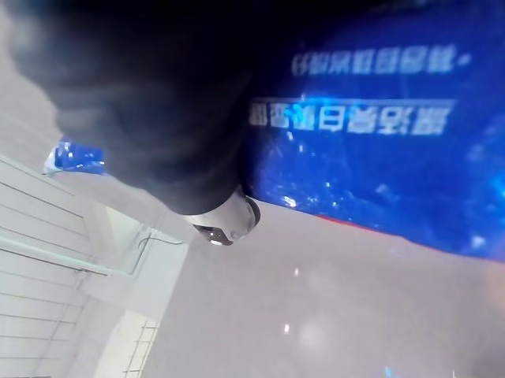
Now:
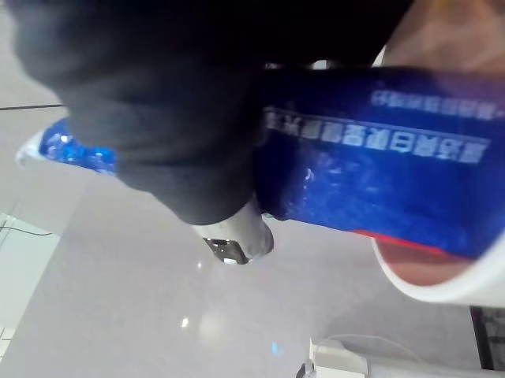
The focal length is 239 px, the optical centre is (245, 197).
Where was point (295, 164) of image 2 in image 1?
moved
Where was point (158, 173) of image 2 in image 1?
moved
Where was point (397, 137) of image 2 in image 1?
moved
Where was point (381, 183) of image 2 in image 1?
moved
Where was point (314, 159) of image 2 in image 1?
moved
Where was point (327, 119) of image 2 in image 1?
moved
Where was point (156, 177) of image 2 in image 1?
moved
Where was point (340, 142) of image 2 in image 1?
moved
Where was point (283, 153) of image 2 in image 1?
moved
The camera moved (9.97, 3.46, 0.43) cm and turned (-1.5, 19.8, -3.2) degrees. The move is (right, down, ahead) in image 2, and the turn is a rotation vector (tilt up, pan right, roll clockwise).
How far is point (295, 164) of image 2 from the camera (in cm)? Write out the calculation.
Same point in image 1: it moved, so can't triangulate
Depth by eye ≈ 9.6 cm
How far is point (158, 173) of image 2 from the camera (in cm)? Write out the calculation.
Same point in image 1: it moved, so can't triangulate
Depth by eye ≈ 7.8 cm
